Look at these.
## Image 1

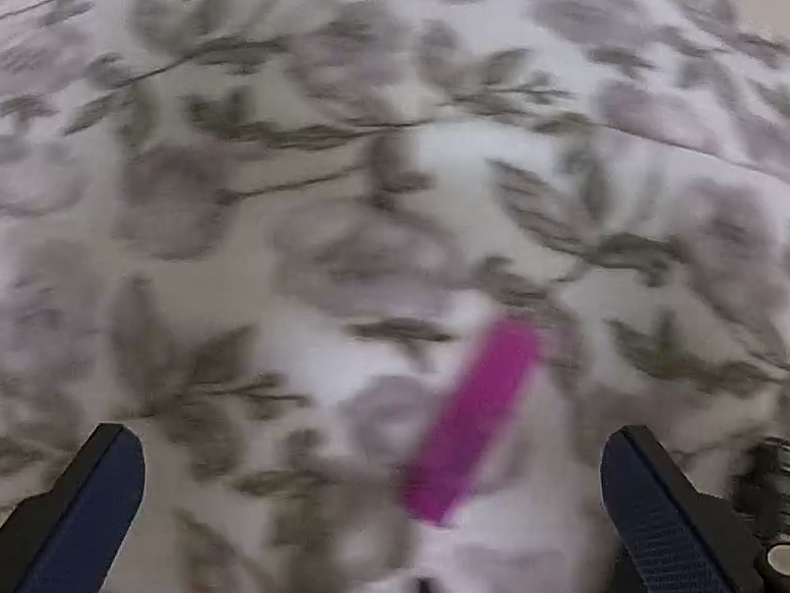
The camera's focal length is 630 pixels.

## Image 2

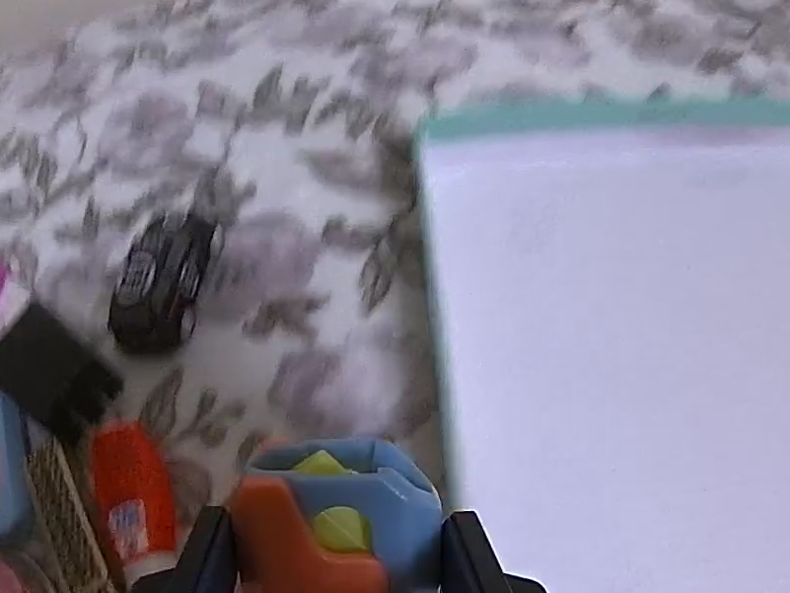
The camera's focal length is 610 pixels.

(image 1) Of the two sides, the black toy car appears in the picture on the right.
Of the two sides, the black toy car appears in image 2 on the left.
